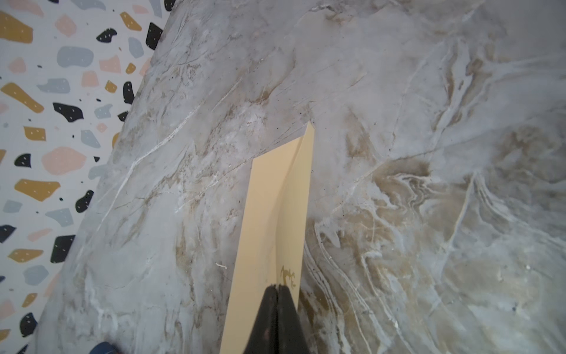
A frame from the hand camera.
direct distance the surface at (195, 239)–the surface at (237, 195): 82 mm
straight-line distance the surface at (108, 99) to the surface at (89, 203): 224 mm
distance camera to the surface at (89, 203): 450 mm
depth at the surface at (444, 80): 180 mm
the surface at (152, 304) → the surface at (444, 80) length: 416 mm
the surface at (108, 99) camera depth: 442 mm
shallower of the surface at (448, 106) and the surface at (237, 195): the surface at (448, 106)
